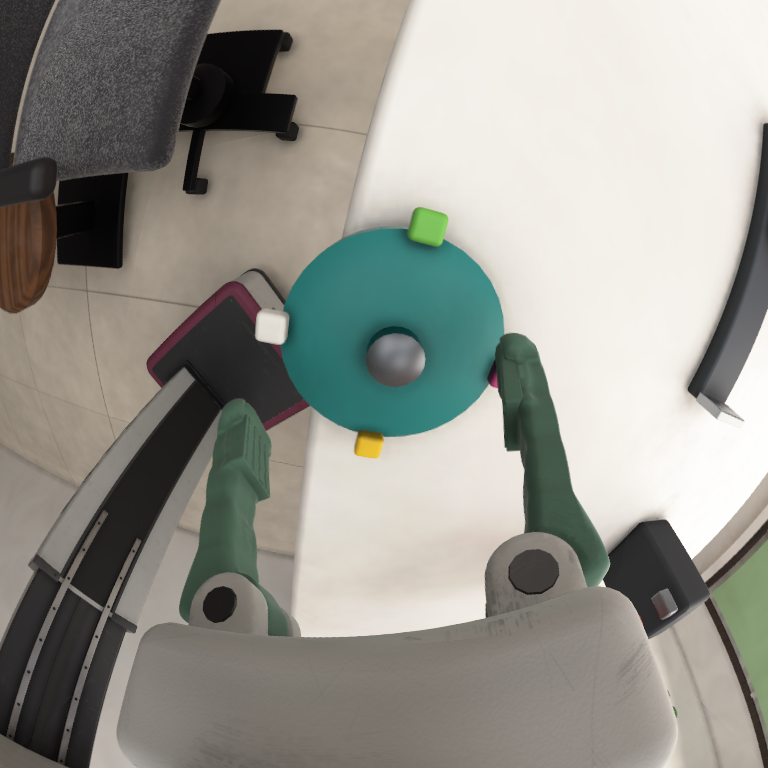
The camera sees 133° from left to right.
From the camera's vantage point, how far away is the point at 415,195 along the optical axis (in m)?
0.155

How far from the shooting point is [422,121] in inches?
5.26

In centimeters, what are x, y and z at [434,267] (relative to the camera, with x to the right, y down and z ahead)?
(2.3, -5.4, 14.5)

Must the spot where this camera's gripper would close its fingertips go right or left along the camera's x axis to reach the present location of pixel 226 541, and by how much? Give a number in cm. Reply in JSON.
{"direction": "left", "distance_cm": 3.8}

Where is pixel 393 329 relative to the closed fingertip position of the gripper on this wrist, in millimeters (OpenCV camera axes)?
(9, -30, 17)

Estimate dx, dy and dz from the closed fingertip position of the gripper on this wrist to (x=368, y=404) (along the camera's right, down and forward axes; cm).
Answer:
(-0.4, 0.6, 4.4)

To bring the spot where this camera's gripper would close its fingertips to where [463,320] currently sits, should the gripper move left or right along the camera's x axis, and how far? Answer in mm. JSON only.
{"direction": "right", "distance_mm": 43}

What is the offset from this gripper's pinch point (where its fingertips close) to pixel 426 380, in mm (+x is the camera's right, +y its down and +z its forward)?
(26, -7, 37)

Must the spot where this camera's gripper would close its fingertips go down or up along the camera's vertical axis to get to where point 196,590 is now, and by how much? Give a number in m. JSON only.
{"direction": "down", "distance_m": 0.045}

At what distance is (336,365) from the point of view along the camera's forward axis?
167mm

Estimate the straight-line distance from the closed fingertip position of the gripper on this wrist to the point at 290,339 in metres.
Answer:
0.059

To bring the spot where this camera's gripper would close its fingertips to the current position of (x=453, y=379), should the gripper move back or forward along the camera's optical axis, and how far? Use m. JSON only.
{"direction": "forward", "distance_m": 0.038}

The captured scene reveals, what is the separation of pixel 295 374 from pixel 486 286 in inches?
4.32

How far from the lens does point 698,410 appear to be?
23.7 cm

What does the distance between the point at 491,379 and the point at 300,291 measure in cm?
10.9

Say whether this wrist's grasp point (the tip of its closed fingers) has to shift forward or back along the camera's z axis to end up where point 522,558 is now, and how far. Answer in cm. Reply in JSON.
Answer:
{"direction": "back", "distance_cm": 8.5}

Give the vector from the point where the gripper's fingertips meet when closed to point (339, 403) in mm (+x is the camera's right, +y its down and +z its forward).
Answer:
(-20, 6, 44)

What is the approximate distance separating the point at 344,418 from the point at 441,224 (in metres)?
0.116

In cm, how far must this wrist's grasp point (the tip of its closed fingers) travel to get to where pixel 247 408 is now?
5.3

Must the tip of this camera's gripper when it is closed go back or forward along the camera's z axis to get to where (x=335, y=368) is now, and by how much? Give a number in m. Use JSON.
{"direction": "forward", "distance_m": 0.033}
